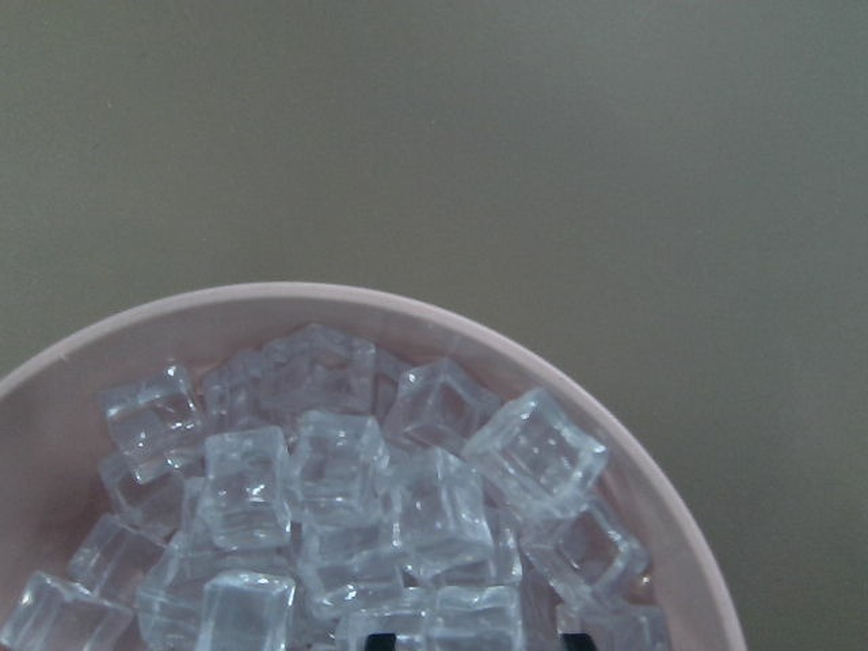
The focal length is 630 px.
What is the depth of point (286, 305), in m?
0.145
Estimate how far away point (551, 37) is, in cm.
24.4
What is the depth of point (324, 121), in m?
0.242
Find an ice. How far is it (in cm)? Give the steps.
Location: (540, 461)
Edges: (493, 417), (582, 501)
Apparent size = sqrt((582 - 493)^2 + (501 - 417)^2) = 122 px
True size ≈ 2.8 cm
Depth = focal length * true size / apparent size = 630 * 2.8 / 122 = 14.5 cm
